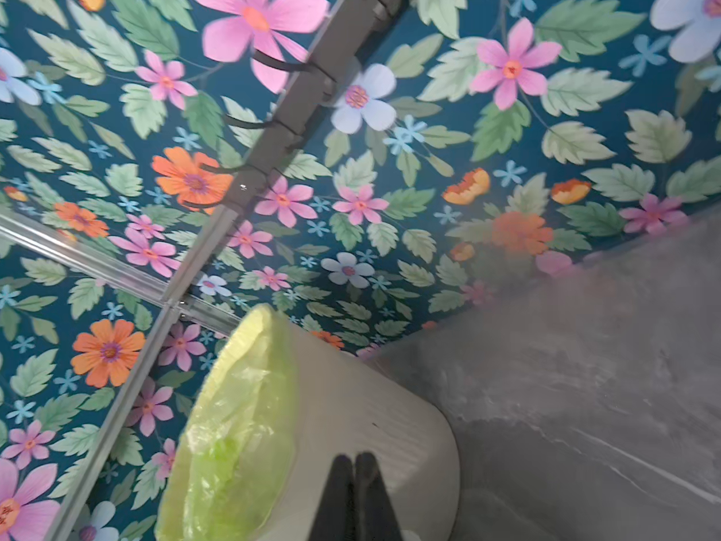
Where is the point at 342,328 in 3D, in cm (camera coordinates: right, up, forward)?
(-3.6, -10.9, 78.9)

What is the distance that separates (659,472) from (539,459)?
113mm

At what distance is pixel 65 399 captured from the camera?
65.0cm

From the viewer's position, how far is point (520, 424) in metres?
0.479

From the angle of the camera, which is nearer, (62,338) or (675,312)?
(675,312)

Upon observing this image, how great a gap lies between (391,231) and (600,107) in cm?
26.9

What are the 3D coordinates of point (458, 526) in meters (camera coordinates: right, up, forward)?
(0.119, -0.290, 0.488)

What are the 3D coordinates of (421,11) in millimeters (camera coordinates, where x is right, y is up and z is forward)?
(50, 200, 313)

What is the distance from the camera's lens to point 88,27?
36.5 cm

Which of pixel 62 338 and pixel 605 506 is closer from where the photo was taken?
pixel 605 506

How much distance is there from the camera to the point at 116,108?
1.449 feet

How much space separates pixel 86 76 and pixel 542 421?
635 millimetres

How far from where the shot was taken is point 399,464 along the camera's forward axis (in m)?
0.454

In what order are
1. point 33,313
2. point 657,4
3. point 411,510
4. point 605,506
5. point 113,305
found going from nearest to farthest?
point 657,4 < point 605,506 < point 411,510 < point 33,313 < point 113,305

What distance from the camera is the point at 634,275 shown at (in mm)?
447

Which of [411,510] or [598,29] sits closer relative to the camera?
[598,29]

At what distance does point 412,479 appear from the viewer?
1.505ft

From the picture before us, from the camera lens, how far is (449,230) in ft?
1.699

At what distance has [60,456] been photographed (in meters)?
0.621

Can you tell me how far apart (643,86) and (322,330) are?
24.82 inches

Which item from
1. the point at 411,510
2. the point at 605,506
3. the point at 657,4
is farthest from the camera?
the point at 411,510

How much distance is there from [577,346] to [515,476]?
0.517 ft

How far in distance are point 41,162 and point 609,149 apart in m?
0.731
